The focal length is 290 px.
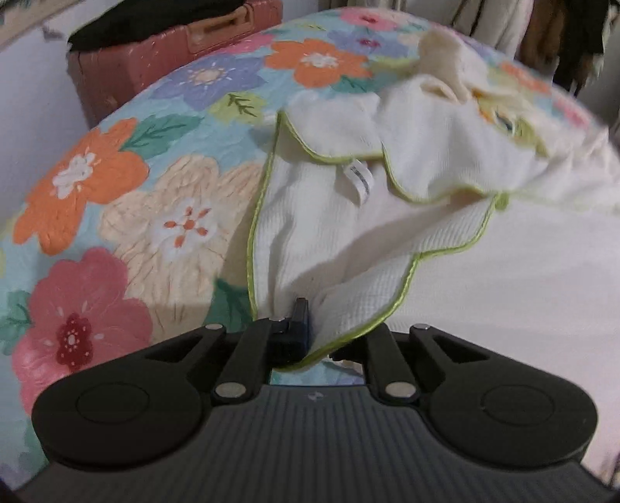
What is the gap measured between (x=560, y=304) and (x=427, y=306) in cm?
14.4

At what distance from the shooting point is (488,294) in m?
0.187

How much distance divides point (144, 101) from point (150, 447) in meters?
0.388

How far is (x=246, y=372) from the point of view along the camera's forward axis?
6.7 centimetres

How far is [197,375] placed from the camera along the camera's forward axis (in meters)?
0.070

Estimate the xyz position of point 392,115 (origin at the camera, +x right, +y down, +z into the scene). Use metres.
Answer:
(0.076, -0.125, 0.255)

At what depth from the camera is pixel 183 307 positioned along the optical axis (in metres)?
0.183

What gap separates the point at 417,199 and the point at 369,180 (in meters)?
0.043

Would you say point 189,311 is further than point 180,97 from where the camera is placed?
No

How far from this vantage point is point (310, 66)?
367mm

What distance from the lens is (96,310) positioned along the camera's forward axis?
17.2 centimetres

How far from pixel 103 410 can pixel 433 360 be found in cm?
8.6

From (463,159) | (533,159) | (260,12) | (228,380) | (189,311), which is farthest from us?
(260,12)

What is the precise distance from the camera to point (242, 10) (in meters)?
0.430

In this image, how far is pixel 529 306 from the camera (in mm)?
183

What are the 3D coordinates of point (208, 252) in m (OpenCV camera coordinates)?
(-0.078, 0.006, 0.206)

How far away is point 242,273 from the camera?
0.654ft

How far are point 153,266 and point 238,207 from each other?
8.3cm

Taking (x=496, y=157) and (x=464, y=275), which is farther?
(x=496, y=157)

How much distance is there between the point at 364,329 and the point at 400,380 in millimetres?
34

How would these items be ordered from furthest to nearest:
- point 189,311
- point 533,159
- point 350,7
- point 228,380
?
point 350,7
point 533,159
point 189,311
point 228,380

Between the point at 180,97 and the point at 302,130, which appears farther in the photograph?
the point at 180,97

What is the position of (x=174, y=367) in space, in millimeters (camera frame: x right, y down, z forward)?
(-38, 33, 67)
